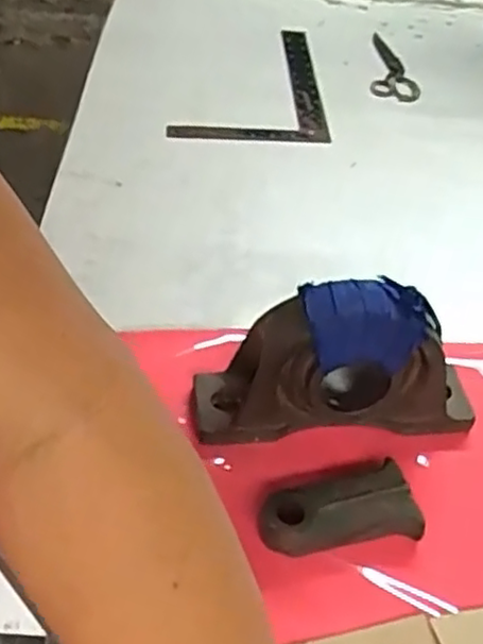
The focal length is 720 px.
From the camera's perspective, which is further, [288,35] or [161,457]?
[288,35]

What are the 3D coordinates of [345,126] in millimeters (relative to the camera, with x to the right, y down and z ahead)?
(146, -275, 1026)

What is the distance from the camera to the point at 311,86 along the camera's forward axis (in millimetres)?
997

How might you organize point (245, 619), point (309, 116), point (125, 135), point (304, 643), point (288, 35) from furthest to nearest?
1. point (125, 135)
2. point (288, 35)
3. point (309, 116)
4. point (304, 643)
5. point (245, 619)

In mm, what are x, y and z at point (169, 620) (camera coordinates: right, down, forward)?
(-26, 107, 257)

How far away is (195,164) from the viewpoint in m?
1.118

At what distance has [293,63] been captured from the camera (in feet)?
3.464

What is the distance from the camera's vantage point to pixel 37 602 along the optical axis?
26.1 cm

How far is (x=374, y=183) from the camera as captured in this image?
907mm

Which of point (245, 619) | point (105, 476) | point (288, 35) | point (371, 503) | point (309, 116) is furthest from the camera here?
point (288, 35)

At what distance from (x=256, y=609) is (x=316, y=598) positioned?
203mm

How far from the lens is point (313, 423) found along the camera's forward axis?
1.833 ft

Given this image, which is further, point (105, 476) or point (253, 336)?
point (253, 336)

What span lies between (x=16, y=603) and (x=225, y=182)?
759 mm

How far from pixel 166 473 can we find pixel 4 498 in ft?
0.187

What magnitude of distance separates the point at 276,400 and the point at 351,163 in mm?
456

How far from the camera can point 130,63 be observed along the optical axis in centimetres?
119.7

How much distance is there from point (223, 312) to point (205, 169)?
1.328 ft

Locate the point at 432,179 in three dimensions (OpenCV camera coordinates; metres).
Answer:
(0.233, -0.174, 0.893)

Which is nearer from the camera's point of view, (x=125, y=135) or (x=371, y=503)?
(x=371, y=503)

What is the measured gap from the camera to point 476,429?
0.578 metres

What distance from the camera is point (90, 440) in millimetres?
243

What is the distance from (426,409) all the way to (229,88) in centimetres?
72.4
